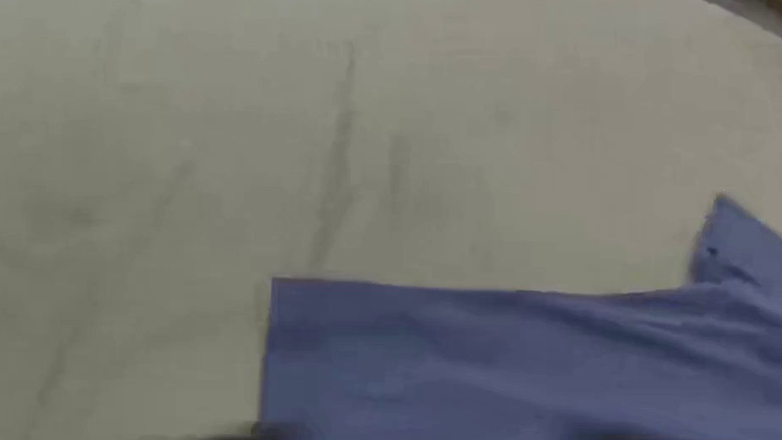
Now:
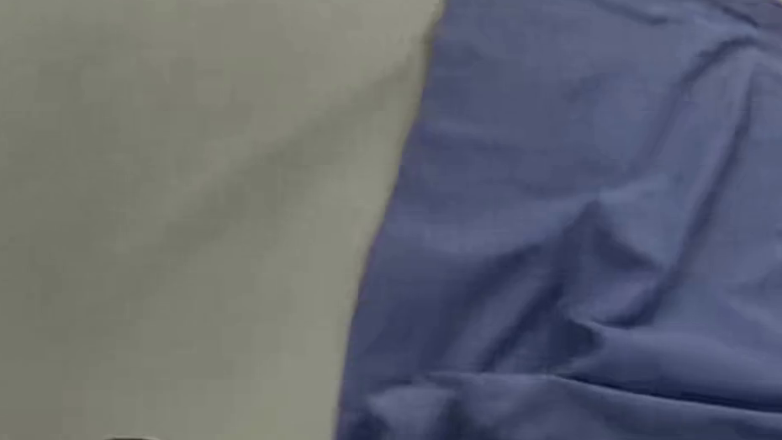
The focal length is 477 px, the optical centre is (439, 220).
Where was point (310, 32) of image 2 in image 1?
[165, 338]
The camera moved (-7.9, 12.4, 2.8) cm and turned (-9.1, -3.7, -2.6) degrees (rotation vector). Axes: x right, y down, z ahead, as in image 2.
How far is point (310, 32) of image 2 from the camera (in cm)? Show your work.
Match in image 1: (165, 338)
Lens distortion: too large to triangulate
Estimated depth ≈ 23.9 cm
